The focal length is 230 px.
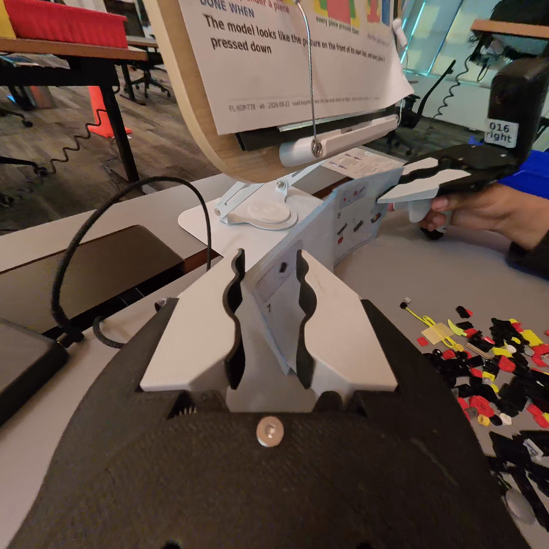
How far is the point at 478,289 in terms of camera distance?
0.977 ft

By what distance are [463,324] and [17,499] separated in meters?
0.368

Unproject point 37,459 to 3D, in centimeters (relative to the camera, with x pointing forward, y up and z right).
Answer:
(13.4, -10.8, -13.9)

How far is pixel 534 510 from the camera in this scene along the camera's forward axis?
146 millimetres

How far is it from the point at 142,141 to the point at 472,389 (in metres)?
2.980

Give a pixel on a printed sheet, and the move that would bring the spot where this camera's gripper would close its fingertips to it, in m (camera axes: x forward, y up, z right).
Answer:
(282, 74), offset (-0.017, 0.104, 0.005)

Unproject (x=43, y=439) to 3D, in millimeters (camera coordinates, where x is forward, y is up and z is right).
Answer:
(141, -101, -142)

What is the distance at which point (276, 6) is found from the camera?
0.414ft

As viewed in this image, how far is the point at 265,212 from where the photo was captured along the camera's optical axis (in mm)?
336

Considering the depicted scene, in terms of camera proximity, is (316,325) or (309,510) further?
(316,325)

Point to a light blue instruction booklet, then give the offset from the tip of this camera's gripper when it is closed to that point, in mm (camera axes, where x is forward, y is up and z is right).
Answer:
(353, 220), offset (113, 48, 91)

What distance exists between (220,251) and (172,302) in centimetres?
19.3

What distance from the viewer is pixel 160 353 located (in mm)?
71

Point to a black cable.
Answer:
(61, 274)

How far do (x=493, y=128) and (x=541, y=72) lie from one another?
0.204 ft

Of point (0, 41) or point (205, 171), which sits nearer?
point (0, 41)

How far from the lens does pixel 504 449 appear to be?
0.167 m

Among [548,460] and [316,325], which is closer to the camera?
[316,325]

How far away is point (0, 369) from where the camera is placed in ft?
0.478

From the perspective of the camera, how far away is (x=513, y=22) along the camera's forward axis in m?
1.101
